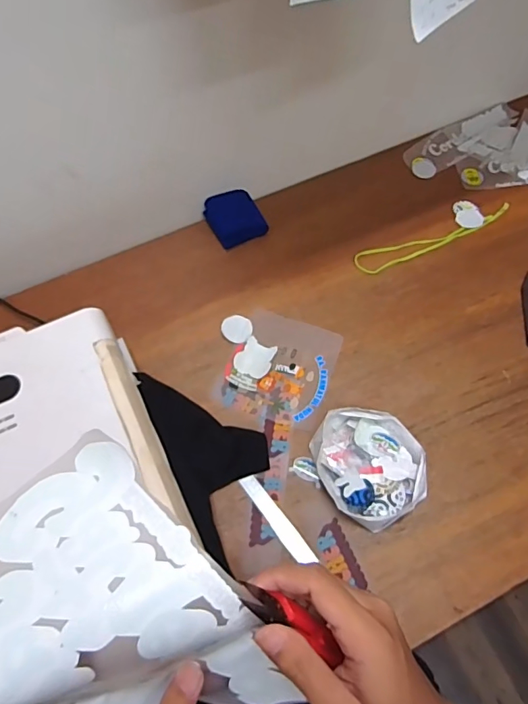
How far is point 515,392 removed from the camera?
0.847m

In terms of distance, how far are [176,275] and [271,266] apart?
0.205m

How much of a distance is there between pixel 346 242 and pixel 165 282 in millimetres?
399

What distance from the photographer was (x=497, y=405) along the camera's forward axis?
2.746 ft

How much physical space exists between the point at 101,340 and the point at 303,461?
38.7 cm

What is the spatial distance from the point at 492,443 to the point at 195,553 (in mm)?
705

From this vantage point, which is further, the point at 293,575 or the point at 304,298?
the point at 304,298

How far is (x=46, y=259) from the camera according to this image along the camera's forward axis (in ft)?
3.330

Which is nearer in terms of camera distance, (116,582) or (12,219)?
(116,582)

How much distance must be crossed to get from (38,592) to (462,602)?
67.6 centimetres

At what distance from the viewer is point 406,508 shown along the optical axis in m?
0.744

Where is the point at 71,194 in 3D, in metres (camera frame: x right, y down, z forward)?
(-0.381, -0.311, 0.956)

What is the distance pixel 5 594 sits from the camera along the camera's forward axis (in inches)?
9.80

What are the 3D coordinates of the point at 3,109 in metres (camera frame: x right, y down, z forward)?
(-0.420, -0.390, 0.783)

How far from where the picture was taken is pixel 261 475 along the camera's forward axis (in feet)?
2.617

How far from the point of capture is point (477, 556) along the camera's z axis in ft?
2.379

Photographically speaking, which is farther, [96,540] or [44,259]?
[44,259]

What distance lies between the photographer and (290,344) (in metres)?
0.915

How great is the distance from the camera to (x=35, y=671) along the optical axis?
22.7 cm

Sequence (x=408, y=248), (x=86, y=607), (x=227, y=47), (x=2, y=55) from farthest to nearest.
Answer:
(x=408, y=248), (x=227, y=47), (x=2, y=55), (x=86, y=607)

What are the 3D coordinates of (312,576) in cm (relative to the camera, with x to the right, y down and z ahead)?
(2.7, 12.4, 25.7)

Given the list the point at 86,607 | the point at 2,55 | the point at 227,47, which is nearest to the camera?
the point at 86,607

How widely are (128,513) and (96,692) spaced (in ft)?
0.337
